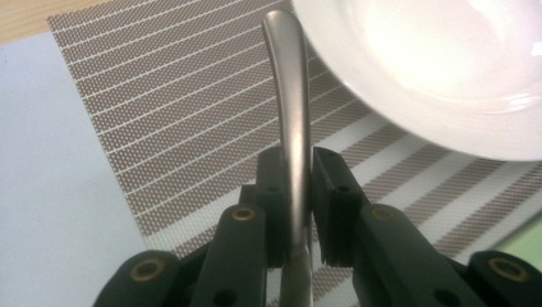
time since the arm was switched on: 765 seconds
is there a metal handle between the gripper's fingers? yes, there's a metal handle between the two fingers.
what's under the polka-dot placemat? the placemat is actually striped, not polka-dot, and it looks like it's lying on a tabletop.
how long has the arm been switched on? 765 seconds
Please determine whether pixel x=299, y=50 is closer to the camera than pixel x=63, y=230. yes
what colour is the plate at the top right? the plate is white.
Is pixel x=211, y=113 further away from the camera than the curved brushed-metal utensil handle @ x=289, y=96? yes
